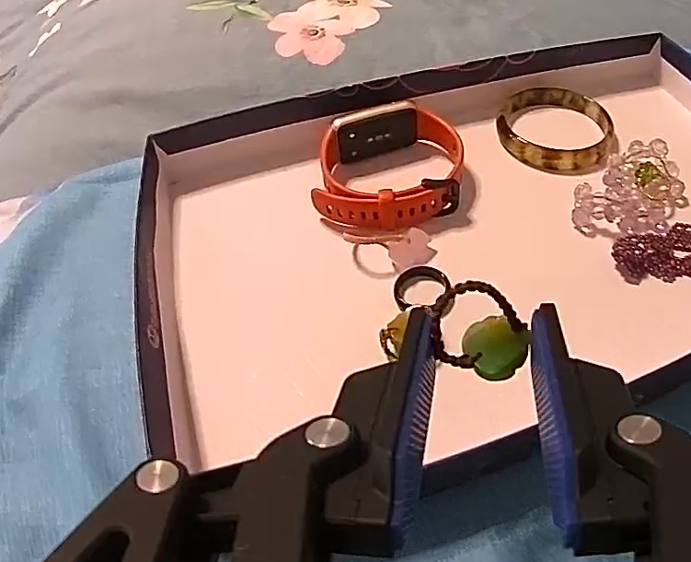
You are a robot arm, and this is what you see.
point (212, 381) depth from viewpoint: 20.7 cm
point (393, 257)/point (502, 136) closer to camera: Point (393, 257)
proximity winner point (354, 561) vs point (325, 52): Point (354, 561)
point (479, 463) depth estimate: 15.9 cm
